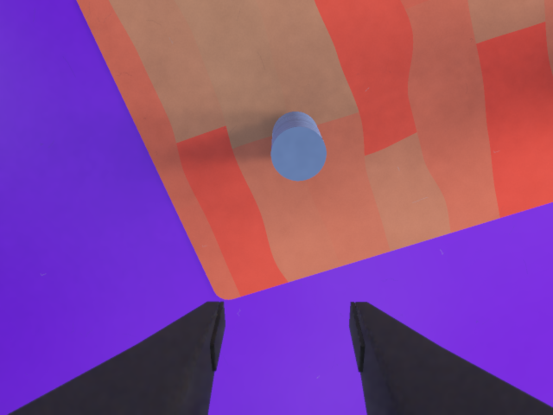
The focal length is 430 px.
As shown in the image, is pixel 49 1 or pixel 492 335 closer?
pixel 49 1

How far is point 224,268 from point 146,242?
0.050 metres

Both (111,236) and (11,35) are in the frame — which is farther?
(111,236)

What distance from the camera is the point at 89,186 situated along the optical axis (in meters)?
0.249

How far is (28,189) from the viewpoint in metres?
0.249

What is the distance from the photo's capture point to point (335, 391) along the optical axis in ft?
0.996

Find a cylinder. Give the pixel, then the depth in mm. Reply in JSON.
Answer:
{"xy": [297, 147], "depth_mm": 194}

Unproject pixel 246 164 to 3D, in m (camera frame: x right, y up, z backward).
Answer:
(-0.017, 0.024, -0.243)

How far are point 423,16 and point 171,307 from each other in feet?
0.735

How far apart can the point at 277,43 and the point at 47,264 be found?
0.636ft

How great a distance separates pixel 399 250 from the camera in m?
0.263

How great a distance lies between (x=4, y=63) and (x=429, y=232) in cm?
25.4

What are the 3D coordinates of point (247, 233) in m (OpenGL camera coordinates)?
(-0.018, -0.015, -0.258)

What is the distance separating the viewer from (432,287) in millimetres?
272

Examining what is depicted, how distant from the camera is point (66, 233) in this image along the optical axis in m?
0.259

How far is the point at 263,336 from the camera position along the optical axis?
0.940 ft

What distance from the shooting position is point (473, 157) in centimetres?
24.1

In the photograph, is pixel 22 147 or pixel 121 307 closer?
pixel 22 147
